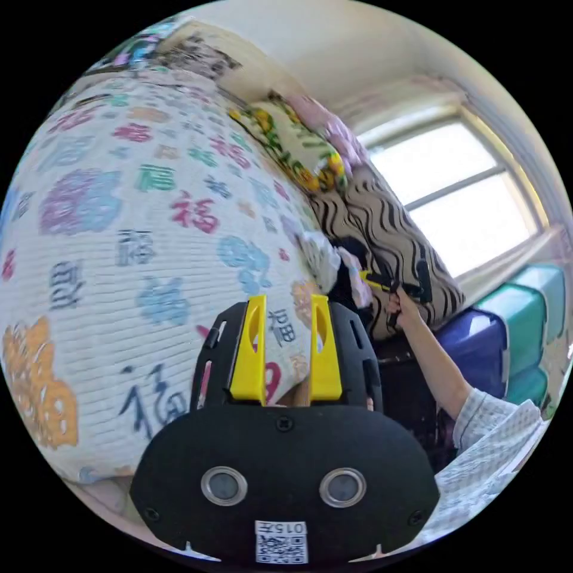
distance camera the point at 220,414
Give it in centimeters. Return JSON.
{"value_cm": 4.7}

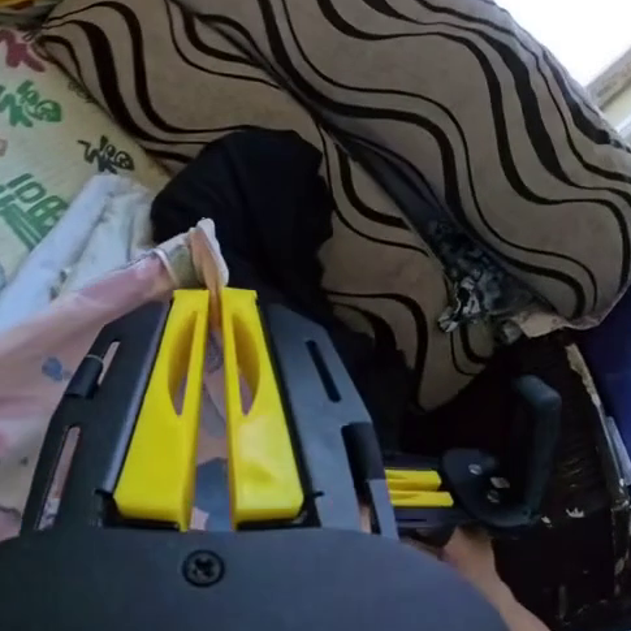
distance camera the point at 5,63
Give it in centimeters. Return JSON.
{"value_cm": 26.7}

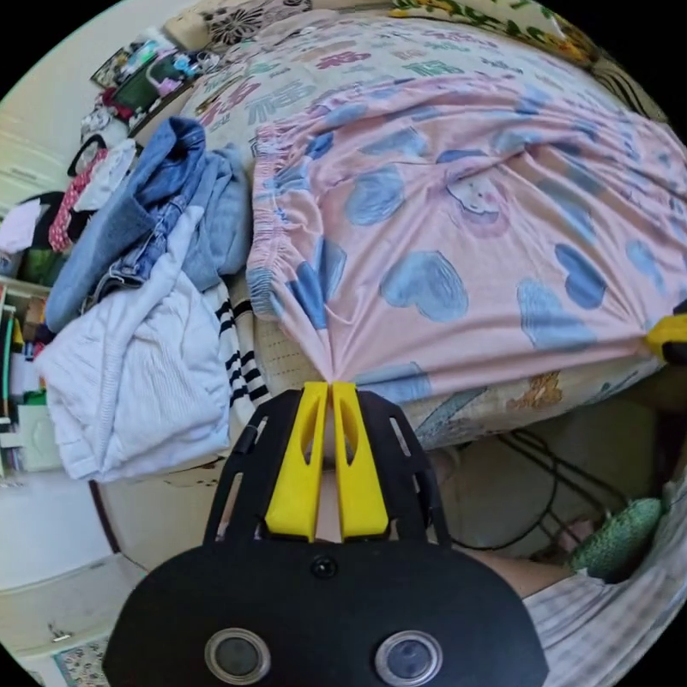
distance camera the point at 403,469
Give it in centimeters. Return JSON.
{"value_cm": 7.1}

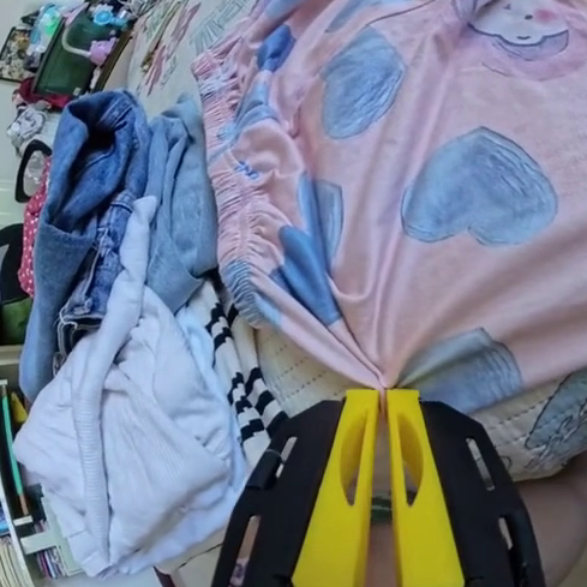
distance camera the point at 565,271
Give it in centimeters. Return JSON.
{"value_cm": 8.3}

